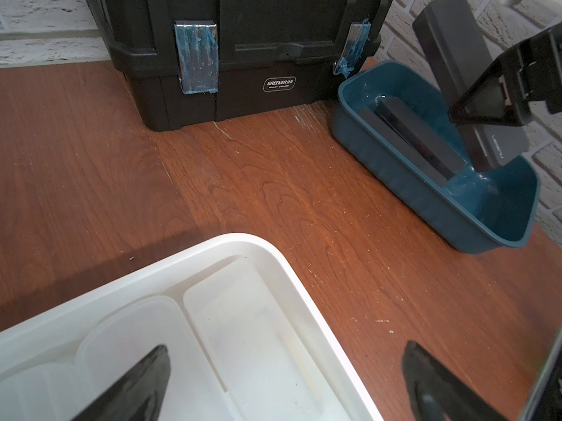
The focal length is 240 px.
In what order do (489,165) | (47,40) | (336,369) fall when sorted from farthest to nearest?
(47,40)
(489,165)
(336,369)

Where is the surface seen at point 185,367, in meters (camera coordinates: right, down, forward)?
(-0.075, 0.116, 0.186)

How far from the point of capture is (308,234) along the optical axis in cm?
32.5

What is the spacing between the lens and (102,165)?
12.10 inches

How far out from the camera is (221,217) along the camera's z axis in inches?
12.10

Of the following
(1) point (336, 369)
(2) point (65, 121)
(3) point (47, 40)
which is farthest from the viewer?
(3) point (47, 40)

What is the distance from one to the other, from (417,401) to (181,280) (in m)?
0.19

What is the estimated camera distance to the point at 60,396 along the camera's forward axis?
0.540ft

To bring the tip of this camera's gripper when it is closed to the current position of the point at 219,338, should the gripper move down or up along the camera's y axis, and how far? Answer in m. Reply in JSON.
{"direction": "down", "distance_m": 0.048}

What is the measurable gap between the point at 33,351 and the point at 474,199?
24.51 inches

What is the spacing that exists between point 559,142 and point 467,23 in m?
0.34

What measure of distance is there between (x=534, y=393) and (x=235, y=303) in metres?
0.40

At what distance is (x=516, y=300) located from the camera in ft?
1.17

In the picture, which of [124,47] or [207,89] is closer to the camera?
[124,47]

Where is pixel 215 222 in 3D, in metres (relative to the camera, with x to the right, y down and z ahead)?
(-0.082, 0.015, 0.302)

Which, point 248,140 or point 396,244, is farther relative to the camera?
point 248,140

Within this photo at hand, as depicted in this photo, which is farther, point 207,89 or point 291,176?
point 291,176

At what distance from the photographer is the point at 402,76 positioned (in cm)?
49.8

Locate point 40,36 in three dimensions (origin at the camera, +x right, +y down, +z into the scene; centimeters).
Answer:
(-35.0, -23.9, 36.4)

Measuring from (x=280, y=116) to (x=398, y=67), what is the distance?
0.28 m

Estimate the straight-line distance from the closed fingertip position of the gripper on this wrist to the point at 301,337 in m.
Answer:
0.13

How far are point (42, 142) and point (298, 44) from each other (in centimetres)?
34.9

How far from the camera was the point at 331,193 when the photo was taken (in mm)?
369

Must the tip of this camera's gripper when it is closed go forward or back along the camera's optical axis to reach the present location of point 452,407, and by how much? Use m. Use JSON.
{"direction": "back", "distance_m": 0.030}

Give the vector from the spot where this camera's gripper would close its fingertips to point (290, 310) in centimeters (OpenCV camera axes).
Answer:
(0.6, 3.6, 12.8)

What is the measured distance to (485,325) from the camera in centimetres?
32.2

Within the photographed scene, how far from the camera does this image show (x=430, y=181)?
0.33m
